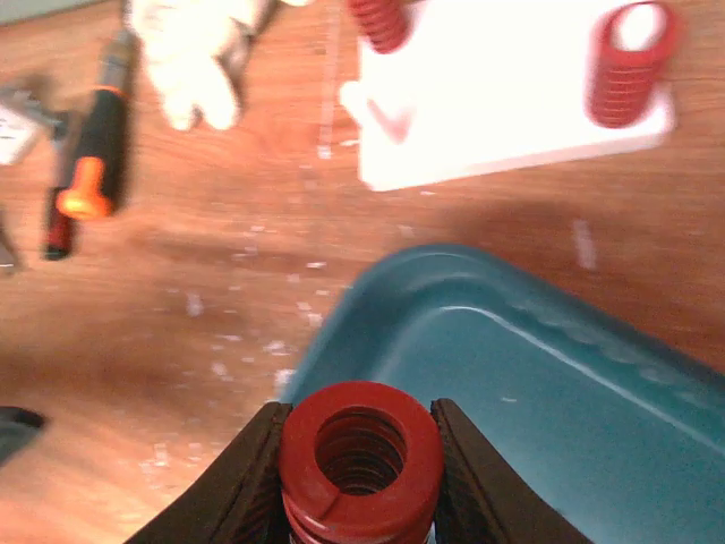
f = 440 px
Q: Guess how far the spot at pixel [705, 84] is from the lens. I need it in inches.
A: 8.6 in
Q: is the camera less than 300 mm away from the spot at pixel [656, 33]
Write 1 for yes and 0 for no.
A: 1
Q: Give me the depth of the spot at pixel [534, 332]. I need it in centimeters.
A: 21.9 cm
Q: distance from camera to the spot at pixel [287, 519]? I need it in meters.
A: 0.083 m
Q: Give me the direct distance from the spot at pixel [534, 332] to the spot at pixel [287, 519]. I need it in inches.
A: 6.7 in
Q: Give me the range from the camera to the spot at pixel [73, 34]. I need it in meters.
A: 0.459 m
